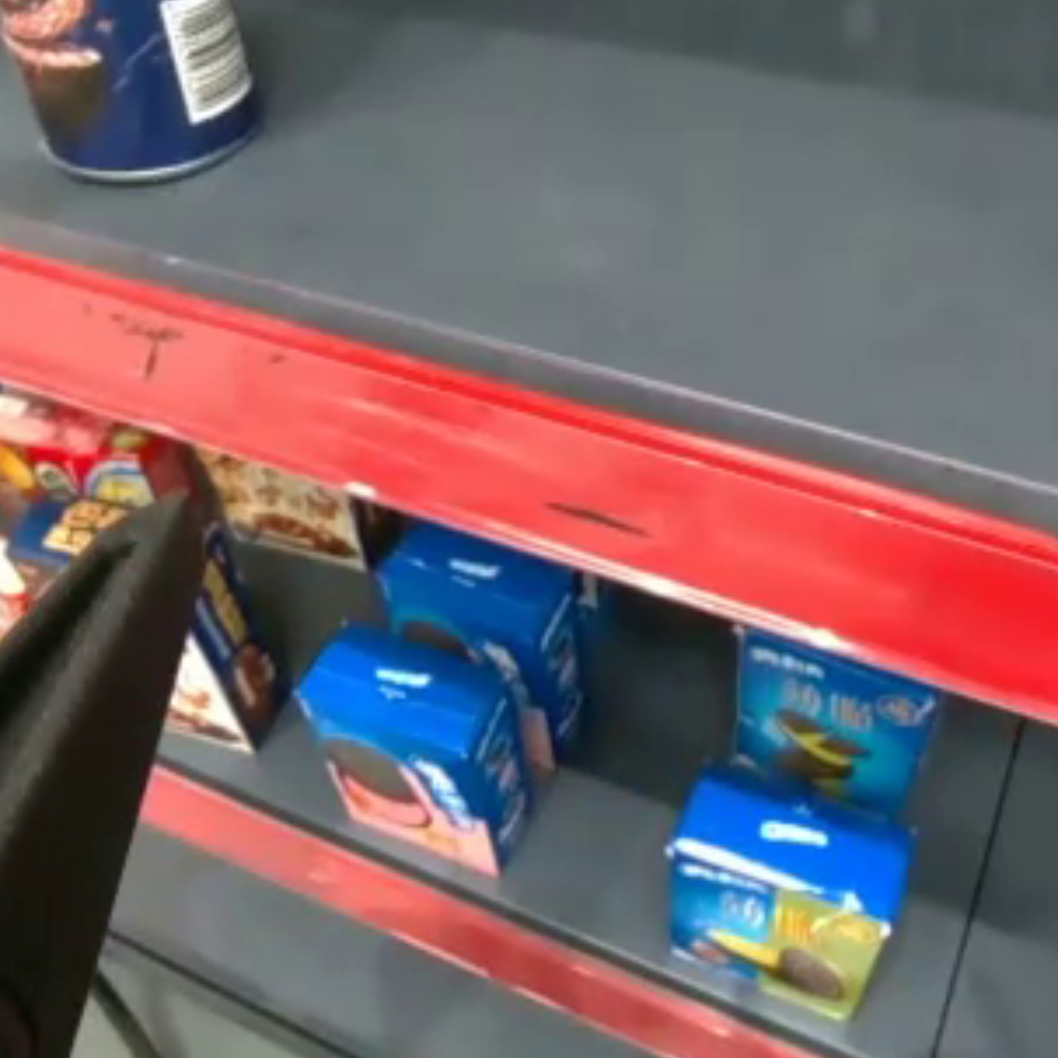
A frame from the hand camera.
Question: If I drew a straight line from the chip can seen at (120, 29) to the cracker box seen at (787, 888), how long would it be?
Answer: 38.7 cm

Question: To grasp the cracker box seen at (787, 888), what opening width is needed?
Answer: 9.3 cm

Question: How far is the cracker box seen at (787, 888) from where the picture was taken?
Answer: 47.6 cm

